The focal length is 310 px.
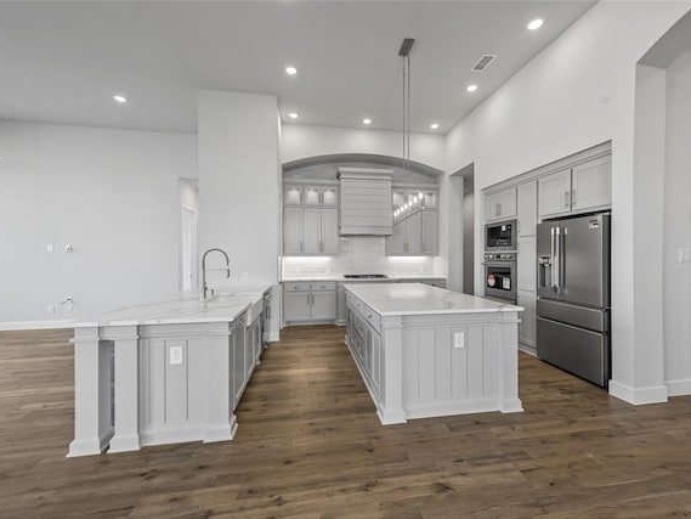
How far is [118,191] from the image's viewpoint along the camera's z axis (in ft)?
18.6

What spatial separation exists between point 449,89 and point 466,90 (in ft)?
0.85

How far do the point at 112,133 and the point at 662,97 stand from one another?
7.56 metres

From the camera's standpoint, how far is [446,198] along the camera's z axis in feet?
19.6

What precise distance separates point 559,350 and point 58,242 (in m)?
7.74

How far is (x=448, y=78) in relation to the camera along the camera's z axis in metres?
4.02

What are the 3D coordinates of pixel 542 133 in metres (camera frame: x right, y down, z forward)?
(2.27, -1.45, 3.46)

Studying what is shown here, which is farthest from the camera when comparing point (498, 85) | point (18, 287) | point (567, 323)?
point (18, 287)

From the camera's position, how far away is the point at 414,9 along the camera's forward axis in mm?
2862

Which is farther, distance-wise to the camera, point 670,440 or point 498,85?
point 498,85

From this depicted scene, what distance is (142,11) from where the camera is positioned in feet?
9.65

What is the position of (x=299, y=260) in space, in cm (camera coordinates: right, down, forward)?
(-92, 2, 619)

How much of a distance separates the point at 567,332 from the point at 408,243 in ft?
11.2

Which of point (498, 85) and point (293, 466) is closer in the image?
point (293, 466)

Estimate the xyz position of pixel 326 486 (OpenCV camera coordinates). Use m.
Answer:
(-0.10, 1.22, 1.65)

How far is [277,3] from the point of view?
2.84 metres

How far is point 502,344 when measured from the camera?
7.82 ft

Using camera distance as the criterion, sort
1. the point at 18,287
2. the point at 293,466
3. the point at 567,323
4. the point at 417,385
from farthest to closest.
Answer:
the point at 18,287 > the point at 567,323 > the point at 417,385 > the point at 293,466

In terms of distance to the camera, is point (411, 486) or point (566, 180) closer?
point (411, 486)

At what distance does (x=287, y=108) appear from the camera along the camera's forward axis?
4869 mm

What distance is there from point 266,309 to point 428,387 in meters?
2.56

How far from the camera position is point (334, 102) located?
4670mm

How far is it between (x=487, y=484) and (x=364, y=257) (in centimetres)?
487
